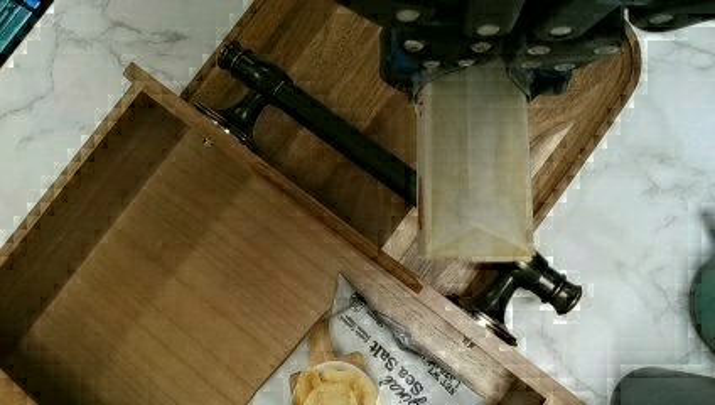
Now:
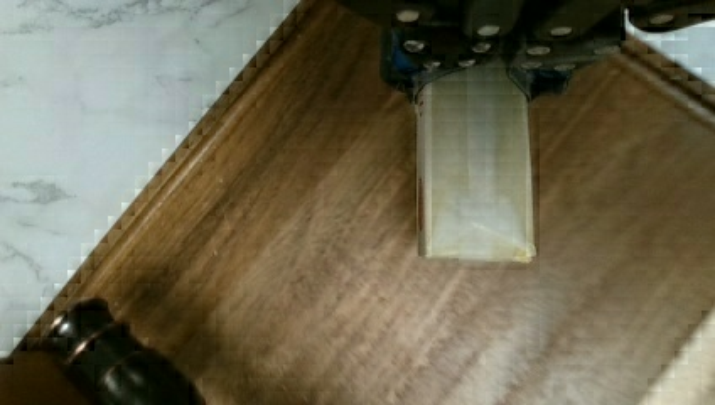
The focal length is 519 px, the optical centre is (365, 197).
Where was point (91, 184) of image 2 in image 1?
[201, 30]
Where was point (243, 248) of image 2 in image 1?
[293, 50]
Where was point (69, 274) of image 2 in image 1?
[191, 78]
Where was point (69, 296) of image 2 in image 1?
[197, 83]
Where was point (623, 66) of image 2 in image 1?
out of view
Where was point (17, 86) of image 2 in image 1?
out of view
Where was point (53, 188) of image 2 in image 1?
[177, 34]
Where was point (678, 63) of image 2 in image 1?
out of view
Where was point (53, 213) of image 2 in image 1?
[178, 47]
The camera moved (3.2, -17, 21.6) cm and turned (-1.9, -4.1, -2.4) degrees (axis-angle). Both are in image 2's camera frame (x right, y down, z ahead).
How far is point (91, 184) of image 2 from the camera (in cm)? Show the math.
In image 1: (201, 30)
Lens distortion: small
Without the rotation = (201, 30) rotated by (1.9, 4.1, 2.4) degrees = (247, 8)
Disparity in y = 8 - 184 = -176 px
Pixels from centre = 8 - 197 = -189 px
Depth = (focal length · move down - pixels from centre · move ahead) / disparity = (519 · (-17) - (-189) · 21.6) / (-176) = (-8823 - (-4082.4)) / (-176) = -4740.6 / (-176) = 26.9 cm
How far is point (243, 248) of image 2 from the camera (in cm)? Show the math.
In image 1: (293, 50)
Lens distortion: small
Without the rotation = (293, 50) rotated by (1.9, 4.1, 2.4) degrees = (337, 30)
Disparity in y = 30 - 248 = -218 px
Pixels from centre = 30 - 197 = -167 px
Depth = (focal length · move down - pixels from centre · move ahead) / disparity = (519 · (-17) - (-167) · 21.6) / (-218) = (-8823 - (-3607.2)) / (-218) = -5215.8 / (-218) = 23.9 cm
